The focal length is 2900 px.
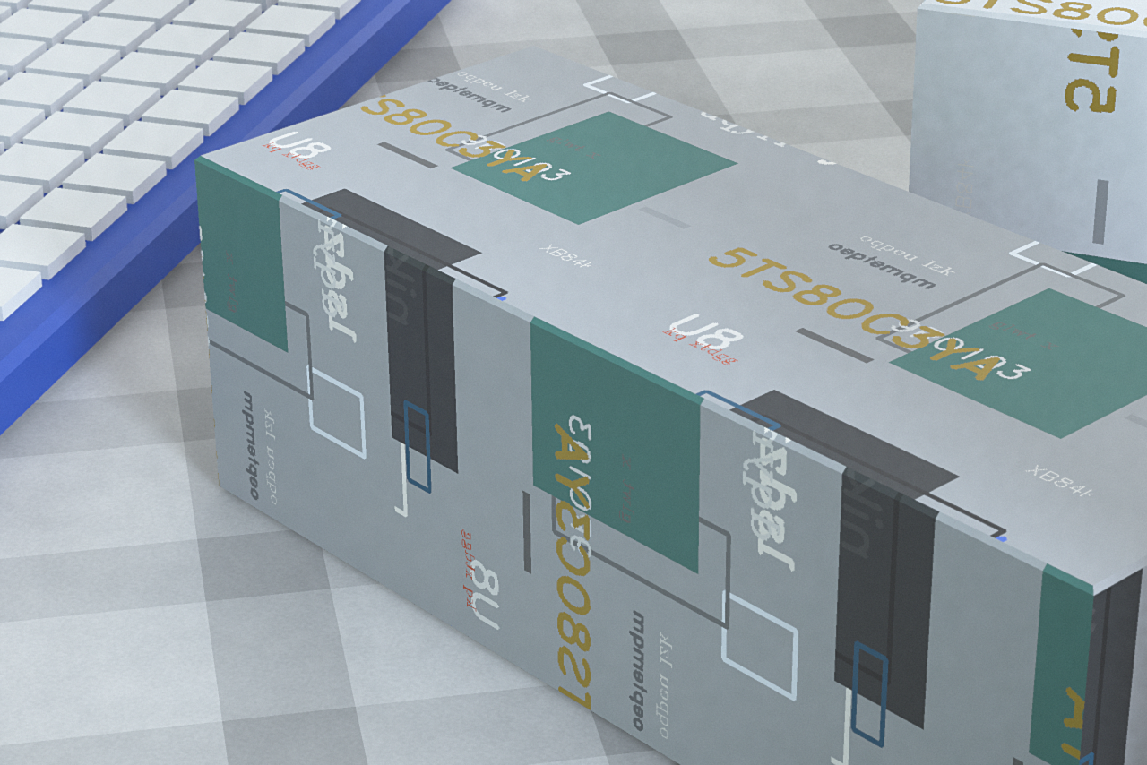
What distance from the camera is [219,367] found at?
0.507 metres

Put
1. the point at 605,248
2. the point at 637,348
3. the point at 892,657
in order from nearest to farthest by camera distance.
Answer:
the point at 892,657 → the point at 637,348 → the point at 605,248

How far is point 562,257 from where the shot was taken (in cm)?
45.3

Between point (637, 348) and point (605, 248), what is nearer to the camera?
point (637, 348)

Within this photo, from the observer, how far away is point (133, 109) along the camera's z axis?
63.7 centimetres

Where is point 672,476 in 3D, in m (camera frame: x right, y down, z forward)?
(0.014, 0.014, 0.421)

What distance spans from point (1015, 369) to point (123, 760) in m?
0.149

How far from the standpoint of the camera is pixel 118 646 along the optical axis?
47.5 cm

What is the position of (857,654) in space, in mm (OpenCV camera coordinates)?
(39, 38, 402)

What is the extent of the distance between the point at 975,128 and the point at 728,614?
0.120m

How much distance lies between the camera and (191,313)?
58.5cm

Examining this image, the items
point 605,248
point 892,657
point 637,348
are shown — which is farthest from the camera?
point 605,248

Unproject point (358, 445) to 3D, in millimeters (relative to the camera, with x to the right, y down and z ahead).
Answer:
(-36, 10, 481)

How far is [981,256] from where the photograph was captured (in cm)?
45.2

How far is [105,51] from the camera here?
2.195ft

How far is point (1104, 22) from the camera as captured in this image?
0.486 meters

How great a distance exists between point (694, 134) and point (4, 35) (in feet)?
0.799

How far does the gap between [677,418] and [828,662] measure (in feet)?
0.134

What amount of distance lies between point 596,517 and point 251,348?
0.087 meters

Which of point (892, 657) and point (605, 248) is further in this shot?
point (605, 248)

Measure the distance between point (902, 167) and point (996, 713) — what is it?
0.916 feet

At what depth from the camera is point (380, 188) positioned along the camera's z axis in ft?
1.567
